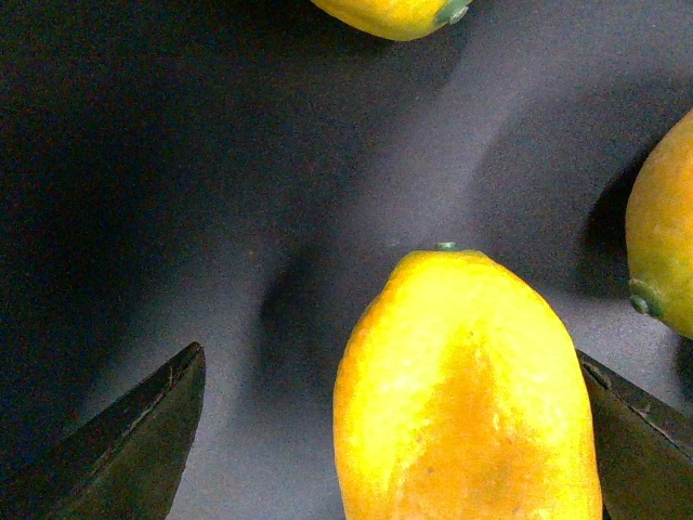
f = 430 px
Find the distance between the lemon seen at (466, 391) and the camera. 75 mm
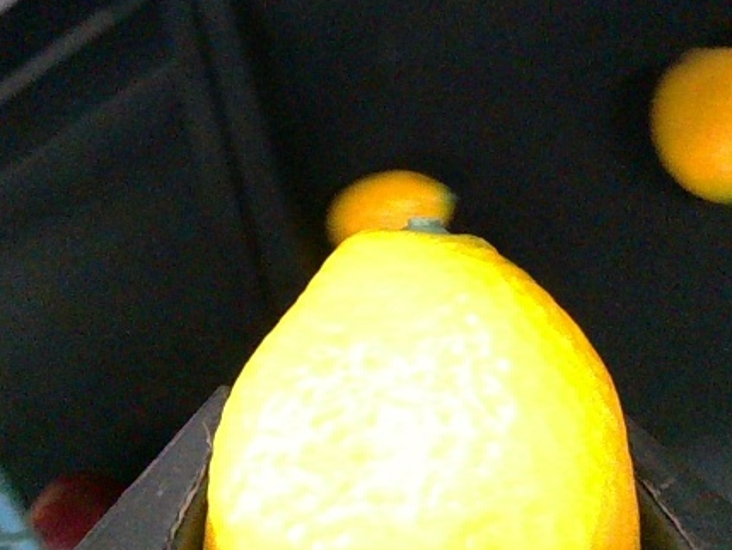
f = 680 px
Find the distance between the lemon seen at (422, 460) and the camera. 68 mm
